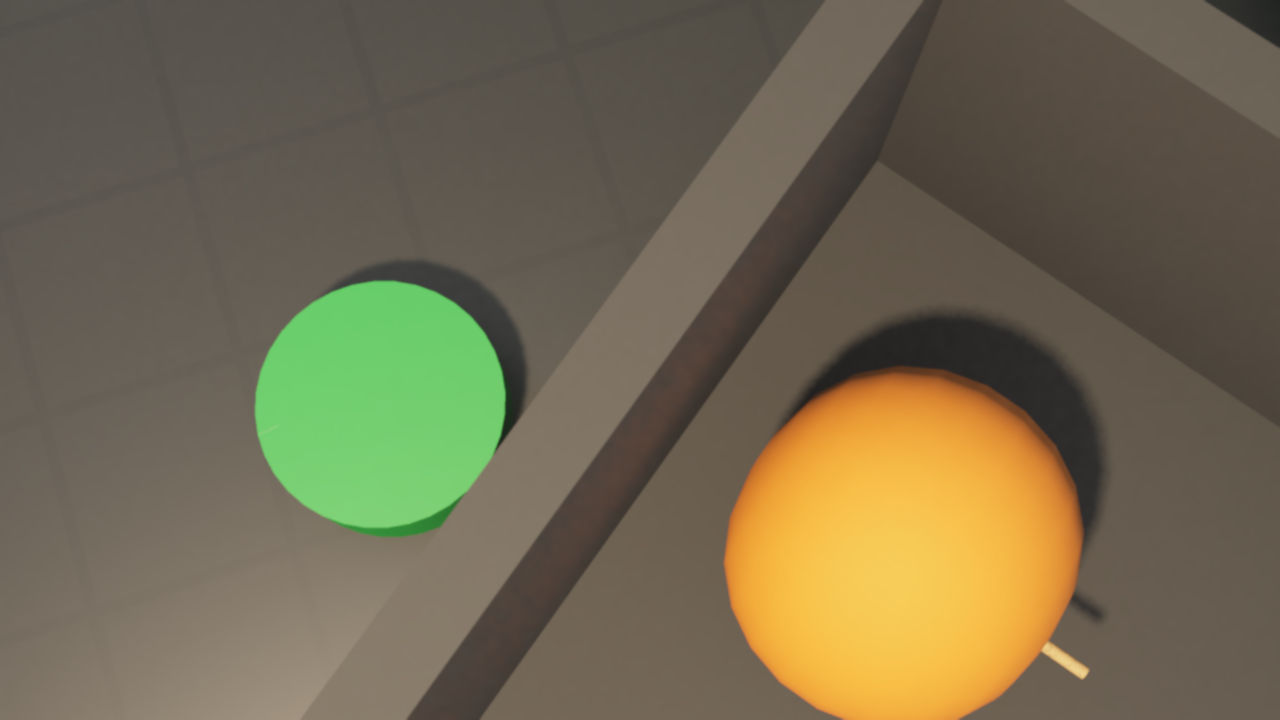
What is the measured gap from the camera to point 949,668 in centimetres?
31.2

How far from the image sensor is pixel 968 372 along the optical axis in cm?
38.5

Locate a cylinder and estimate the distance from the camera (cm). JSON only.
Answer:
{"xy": [382, 407], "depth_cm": 36.6}

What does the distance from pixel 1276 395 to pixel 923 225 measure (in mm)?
84

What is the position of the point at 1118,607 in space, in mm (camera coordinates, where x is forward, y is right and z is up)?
(375, 104, -54)

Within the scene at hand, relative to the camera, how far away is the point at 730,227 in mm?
271

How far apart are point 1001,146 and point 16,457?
0.23 meters

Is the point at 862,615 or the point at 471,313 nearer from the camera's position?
the point at 862,615

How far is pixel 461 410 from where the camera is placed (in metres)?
0.37

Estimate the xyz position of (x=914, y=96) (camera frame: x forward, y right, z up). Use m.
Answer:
(0.349, 0.056, 0.053)

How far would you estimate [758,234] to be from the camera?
10.82 inches

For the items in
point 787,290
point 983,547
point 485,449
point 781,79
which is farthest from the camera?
point 787,290

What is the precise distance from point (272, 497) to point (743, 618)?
0.379 ft

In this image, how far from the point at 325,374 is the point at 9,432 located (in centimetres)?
7.8

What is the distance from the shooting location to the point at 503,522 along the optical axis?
0.26m

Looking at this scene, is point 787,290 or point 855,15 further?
point 787,290

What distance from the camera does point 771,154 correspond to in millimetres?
273

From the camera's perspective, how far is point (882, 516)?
0.31 m
